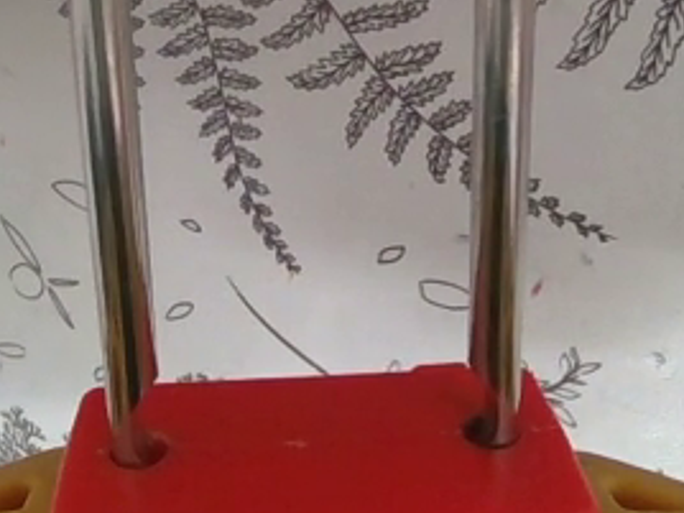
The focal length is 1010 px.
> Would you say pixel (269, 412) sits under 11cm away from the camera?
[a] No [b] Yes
b
